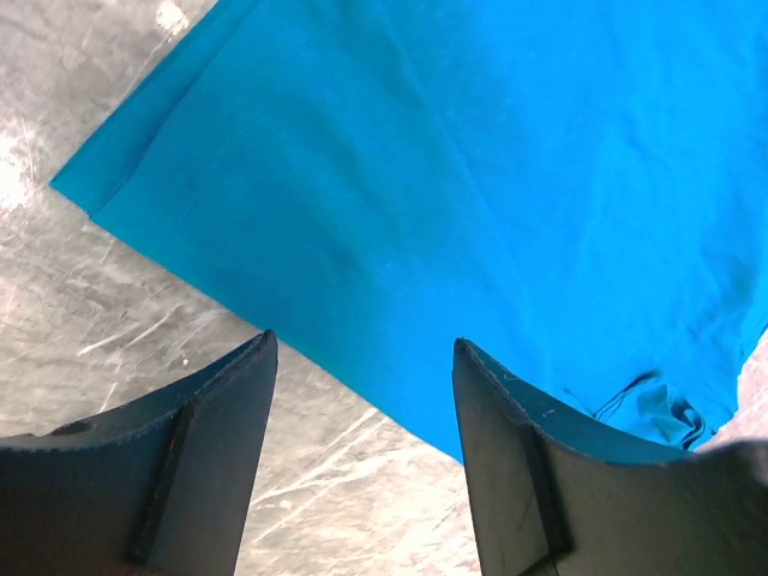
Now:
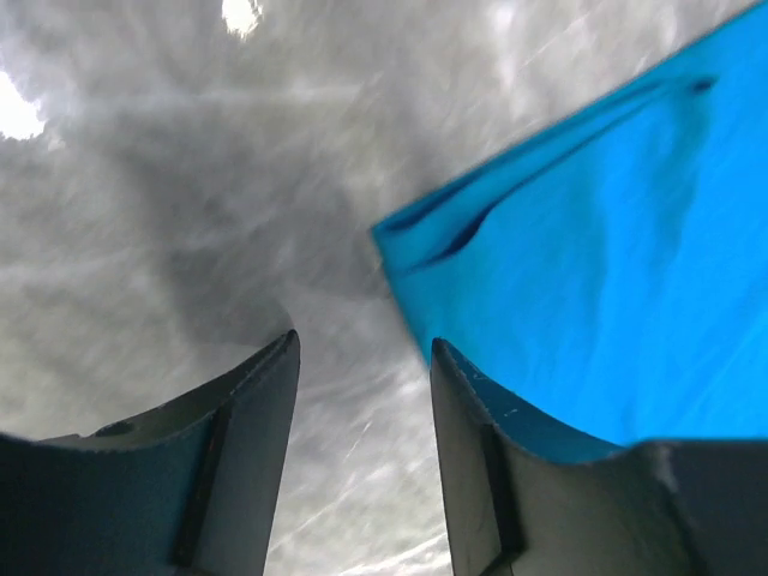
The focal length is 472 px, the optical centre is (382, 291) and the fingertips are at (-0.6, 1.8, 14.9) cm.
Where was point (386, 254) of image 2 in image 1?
[74, 199]
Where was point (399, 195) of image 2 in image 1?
[64, 139]
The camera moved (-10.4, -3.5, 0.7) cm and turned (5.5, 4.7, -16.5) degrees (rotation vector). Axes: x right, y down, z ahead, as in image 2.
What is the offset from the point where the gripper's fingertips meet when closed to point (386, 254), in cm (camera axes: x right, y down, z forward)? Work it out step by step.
In image 1: (74, 199)
Lens distortion: small
With the camera's turn undone = (74, 199) rotated by (-5.5, -4.7, 16.5) degrees = (59, 149)
Parallax in x = 59 - 386 = -327 px
Pixels from centre = 59 - 382 = -323 px
Depth = (focal length · move right - pixels from centre · move ahead) / parallax = (472 · (-10.4) - (-323) · 0.7) / (-327) = (-4908.8 - (-226.1)) / (-327) = -4682.7 / (-327) = 14.3 cm
Right of the camera = (x - centre x) · depth / focal length = (386 - 382) · 14.3 / 472 = 0.1 cm
Down from the camera = (y - centre y) · depth / focal length = (254 - 291) · 14.3 / 472 = -1.1 cm
Offset = (right, down, depth) - fingertips = (0.1, -1.1, 14.3) - (-0.6, 1.8, 14.9) = (0.7, -2.9, -0.6) cm
Is that point where the fingertips would close? no
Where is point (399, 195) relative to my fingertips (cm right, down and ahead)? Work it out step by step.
In image 1: (64, 139)
Lens distortion: small
With the camera's turn undone = (64, 139) rotated by (-5.5, -4.7, 16.5) degrees = (70, 90)
Parallax in x = 70 - 399 = -329 px
Pixels from centre = 70 - 382 = -312 px
Depth = (focal length · move right - pixels from centre · move ahead) / parallax = (472 · (-10.4) - (-312) · 0.7) / (-329) = (-4908.8 - (-218.4)) / (-329) = -4690.4 / (-329) = 14.3 cm
Right of the camera = (x - centre x) · depth / focal length = (399 - 382) · 14.3 / 472 = 0.5 cm
Down from the camera = (y - centre y) · depth / focal length = (195 - 291) · 14.3 / 472 = -2.9 cm
Offset = (right, down, depth) - fingertips = (0.5, -2.9, 14.3) - (-0.6, 1.8, 14.9) = (1.1, -4.7, -0.6) cm
Is that point where the fingertips would close? no
